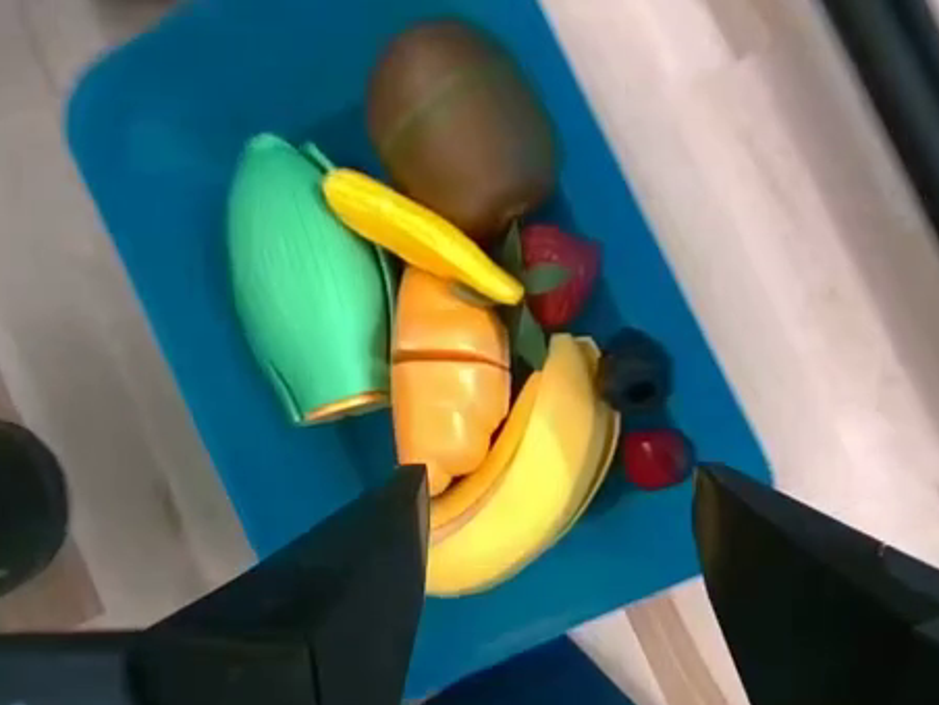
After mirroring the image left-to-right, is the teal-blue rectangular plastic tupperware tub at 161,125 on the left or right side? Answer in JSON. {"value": "right"}
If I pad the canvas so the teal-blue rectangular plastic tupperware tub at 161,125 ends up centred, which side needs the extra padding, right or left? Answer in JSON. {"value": "left"}
